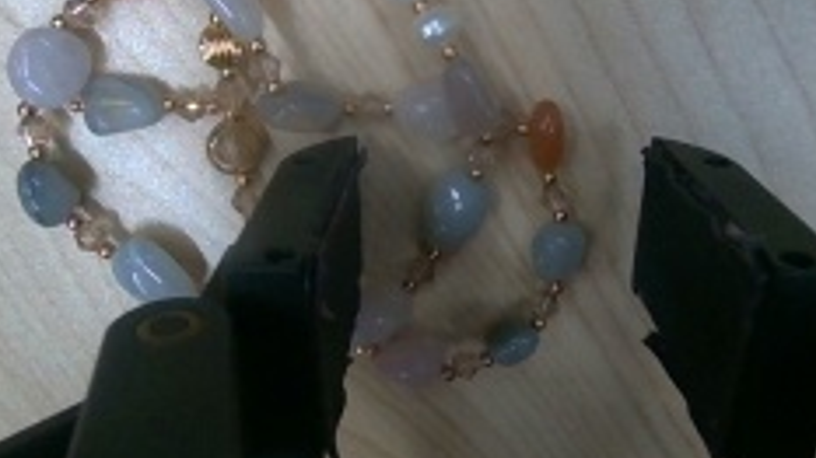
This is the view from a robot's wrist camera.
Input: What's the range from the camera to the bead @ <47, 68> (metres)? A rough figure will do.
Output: 0.10
